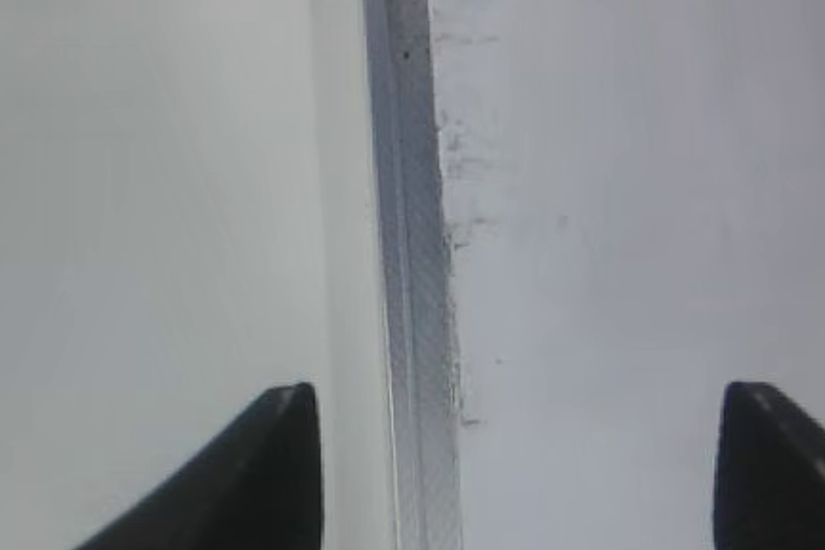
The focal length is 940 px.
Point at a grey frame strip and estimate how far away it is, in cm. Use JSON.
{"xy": [423, 405], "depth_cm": 25.1}
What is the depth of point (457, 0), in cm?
25.3
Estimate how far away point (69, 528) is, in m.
0.248
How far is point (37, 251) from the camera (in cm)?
25.0
